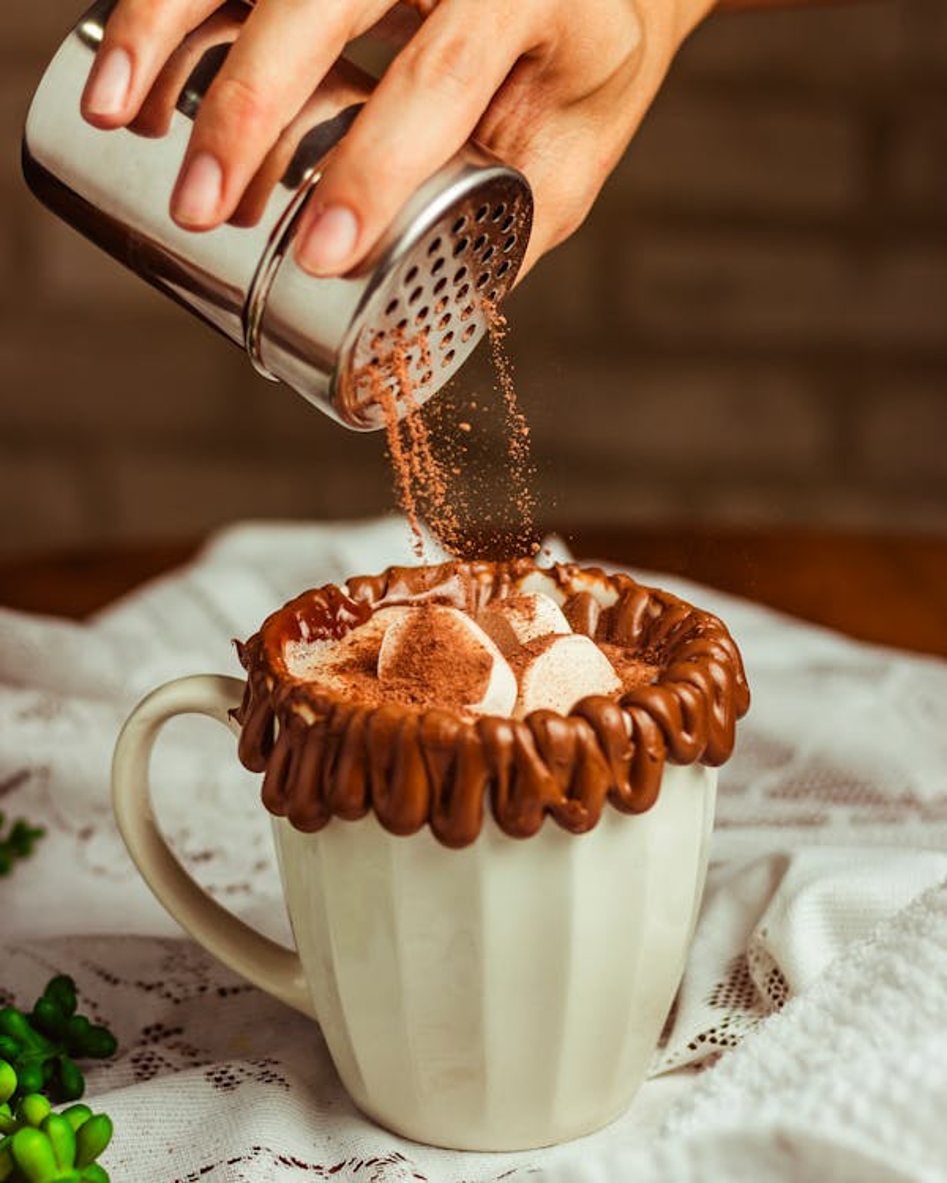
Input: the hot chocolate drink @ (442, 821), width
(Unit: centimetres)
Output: 11 cm
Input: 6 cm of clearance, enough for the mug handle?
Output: yes
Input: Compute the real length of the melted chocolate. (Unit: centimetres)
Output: 9 cm
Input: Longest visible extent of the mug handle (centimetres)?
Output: 7 cm
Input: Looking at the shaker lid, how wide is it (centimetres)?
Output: 6 cm
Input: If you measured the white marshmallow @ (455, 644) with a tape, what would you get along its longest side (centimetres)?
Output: 3 cm
